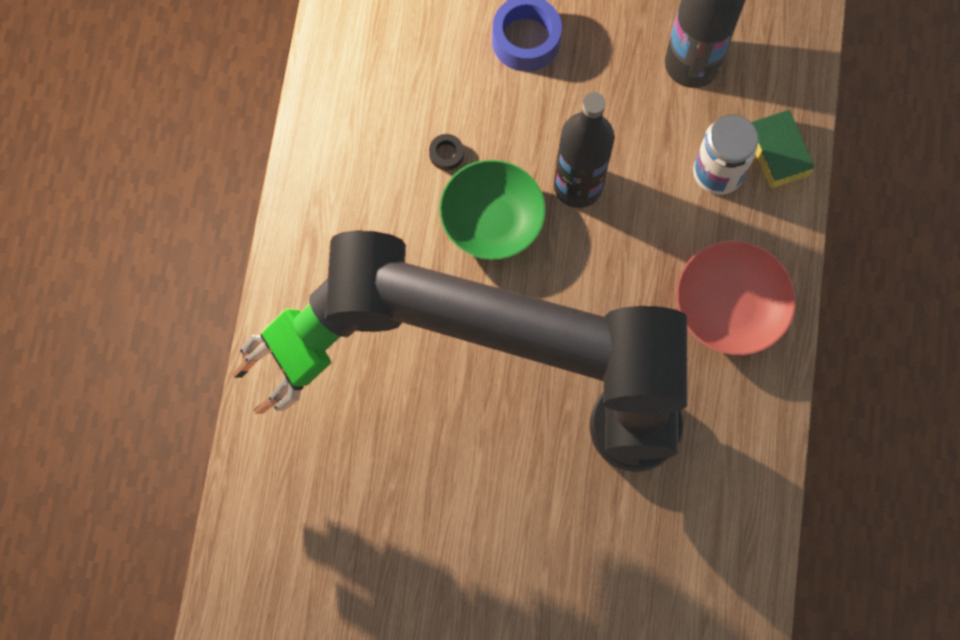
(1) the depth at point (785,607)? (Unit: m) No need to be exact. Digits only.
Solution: 2.1
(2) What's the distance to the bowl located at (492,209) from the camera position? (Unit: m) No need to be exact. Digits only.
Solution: 2.3
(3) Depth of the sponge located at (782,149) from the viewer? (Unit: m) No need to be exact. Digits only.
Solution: 2.3
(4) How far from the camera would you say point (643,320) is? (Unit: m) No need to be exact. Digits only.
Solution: 1.8
